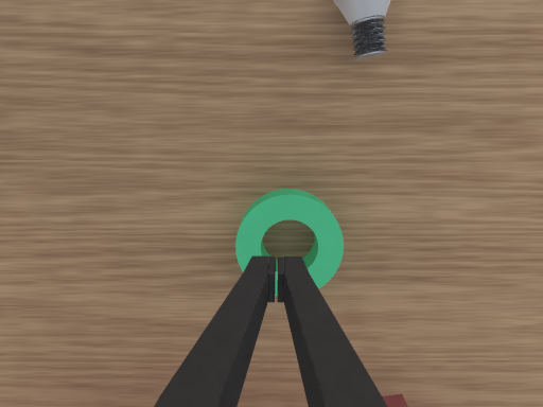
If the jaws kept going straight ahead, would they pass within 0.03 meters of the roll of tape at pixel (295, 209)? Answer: Yep
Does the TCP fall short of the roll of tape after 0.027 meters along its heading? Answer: Yep
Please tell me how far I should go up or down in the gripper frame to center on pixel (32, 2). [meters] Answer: 0.120 meters up
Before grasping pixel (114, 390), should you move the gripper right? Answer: Nope
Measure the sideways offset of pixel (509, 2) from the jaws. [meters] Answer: 0.121 meters to the right
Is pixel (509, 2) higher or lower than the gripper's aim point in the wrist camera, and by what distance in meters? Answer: 0.119 meters up
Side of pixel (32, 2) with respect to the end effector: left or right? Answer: Left
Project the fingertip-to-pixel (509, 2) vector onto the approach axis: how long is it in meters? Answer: 0.078 meters
